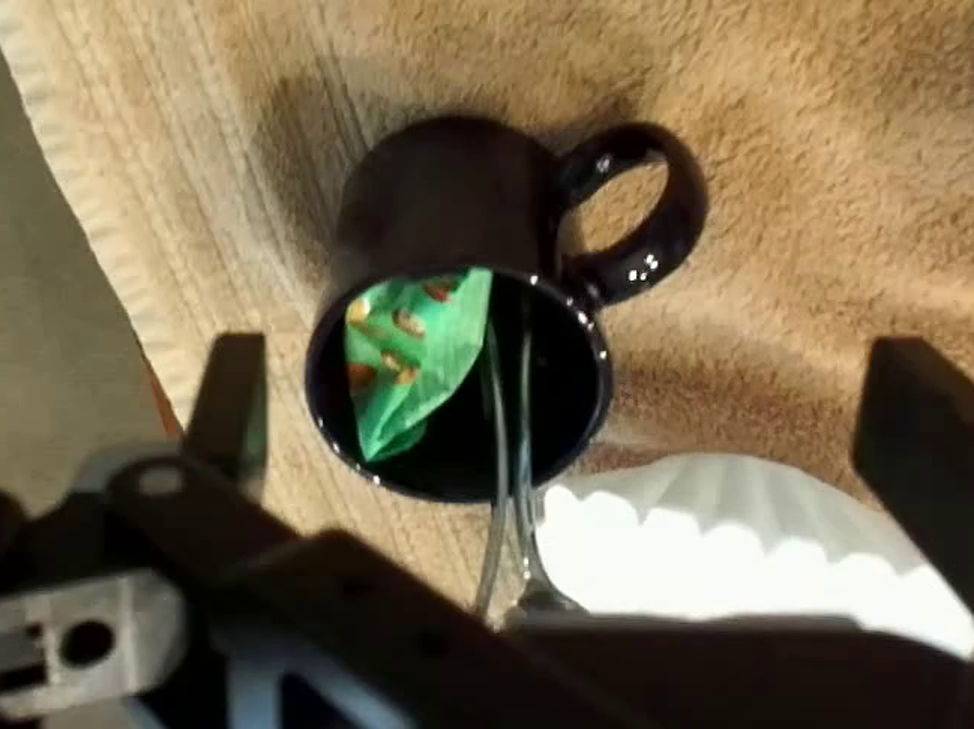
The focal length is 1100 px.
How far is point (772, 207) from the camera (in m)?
0.36
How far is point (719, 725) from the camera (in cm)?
8.4
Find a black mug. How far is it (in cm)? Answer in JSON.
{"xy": [459, 189], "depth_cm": 31.7}
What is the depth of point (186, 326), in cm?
41.3
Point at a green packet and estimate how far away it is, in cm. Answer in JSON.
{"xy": [413, 321], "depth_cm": 31.1}
